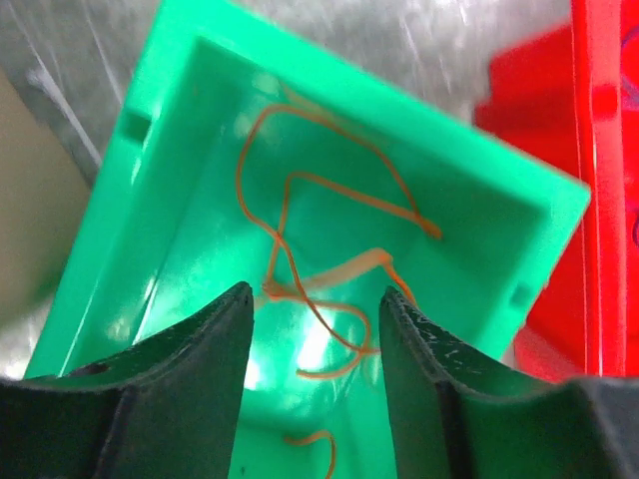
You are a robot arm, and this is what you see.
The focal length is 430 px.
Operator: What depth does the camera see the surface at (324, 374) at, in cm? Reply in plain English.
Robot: The depth of the surface at (324, 374) is 20.2 cm.
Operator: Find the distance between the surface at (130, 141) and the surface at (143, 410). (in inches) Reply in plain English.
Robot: Going straight from the surface at (130, 141) to the surface at (143, 410) covers 2.6 in.
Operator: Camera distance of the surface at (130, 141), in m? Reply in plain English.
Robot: The estimated depth of the surface at (130, 141) from the camera is 0.104 m.
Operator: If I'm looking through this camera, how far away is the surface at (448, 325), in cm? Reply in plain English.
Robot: The surface at (448, 325) appears at a camera distance of 14.1 cm.
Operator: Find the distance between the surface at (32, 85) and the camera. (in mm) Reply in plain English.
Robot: In this image, the depth of the surface at (32, 85) is roughly 172 mm.
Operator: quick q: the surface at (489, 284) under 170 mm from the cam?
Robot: Yes.
